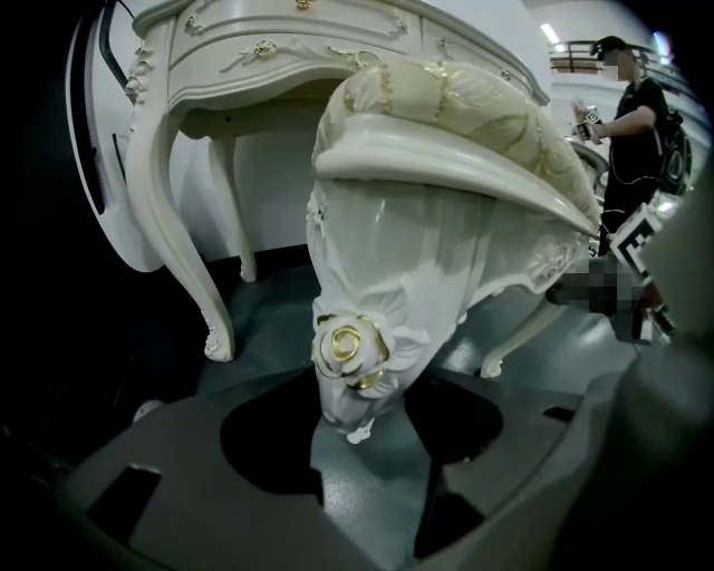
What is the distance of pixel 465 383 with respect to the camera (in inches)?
2.20

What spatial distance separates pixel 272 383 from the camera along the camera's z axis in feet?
0.20

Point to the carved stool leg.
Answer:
(367,313)
